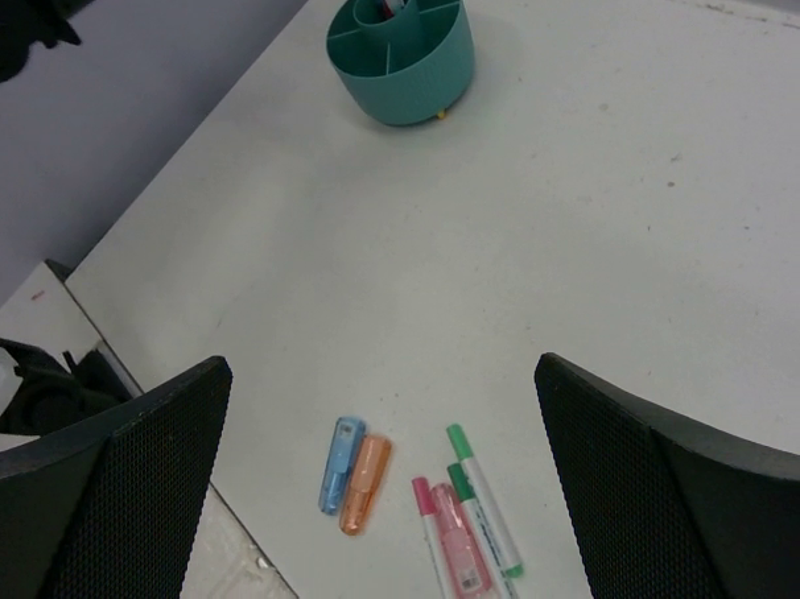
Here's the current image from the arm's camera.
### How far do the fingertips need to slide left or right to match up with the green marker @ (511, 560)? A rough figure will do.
Right: 4 inches

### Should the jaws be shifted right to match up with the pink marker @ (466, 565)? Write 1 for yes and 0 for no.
1

